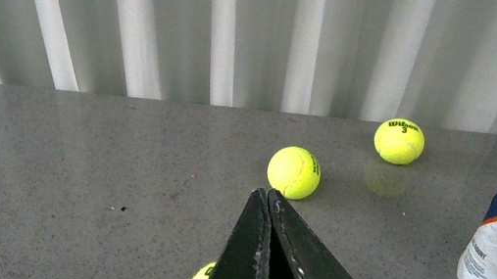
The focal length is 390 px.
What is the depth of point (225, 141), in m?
0.619
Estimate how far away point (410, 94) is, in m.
0.658
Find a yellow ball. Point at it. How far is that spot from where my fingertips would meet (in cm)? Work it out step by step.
Where the fingertips would meet: at (258, 205), depth ~ 10.2 cm
Yellow ball: at (399, 139), depth ~ 55.3 cm
Ahead = object depth - fingertip depth = 55.3 - 10.2 = 45.1 cm
Right of the fingertips ~ 24.0 cm
Down from the fingertips ~ 0.2 cm
Distance = sqrt(ahead**2 + right**2 + down**2) = sqrt(45.1**2 + 24.0**2 + 0.2**2) = 51.1 cm
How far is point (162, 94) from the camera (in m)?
0.729
